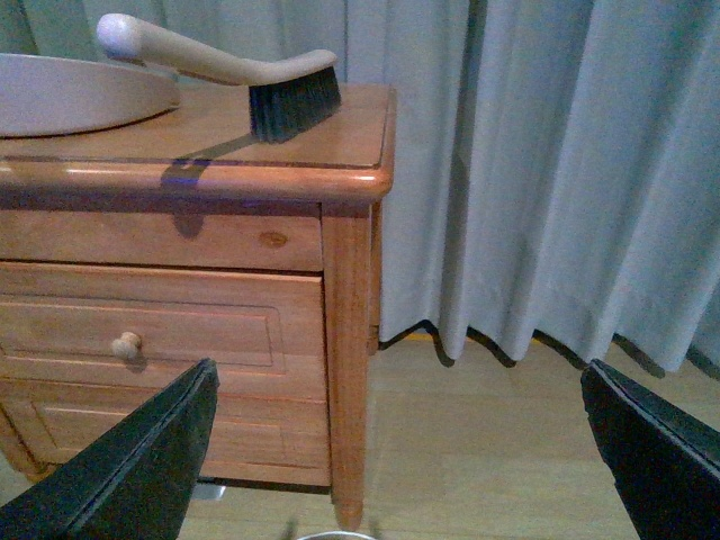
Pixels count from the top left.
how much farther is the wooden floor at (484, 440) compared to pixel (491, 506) Approx. 11.2 cm
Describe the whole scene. A wooden cabinet with drawers stands on the left, with a dark-bristled brush and a pale rounded object on its top. Long light blue-grey curtains hang behind it, above a pale wooden floor. Two dark gripper fingers reach in from the lower left and lower right.
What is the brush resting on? The top of the wooden cabinet
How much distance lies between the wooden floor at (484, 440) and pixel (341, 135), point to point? Approx. 59.5 cm
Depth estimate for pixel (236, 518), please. Approx. 60.1 cm
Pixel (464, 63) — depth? Approx. 66.3 cm
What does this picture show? It shows a robot gripper's view of a room with furniture, household items and long curtains.
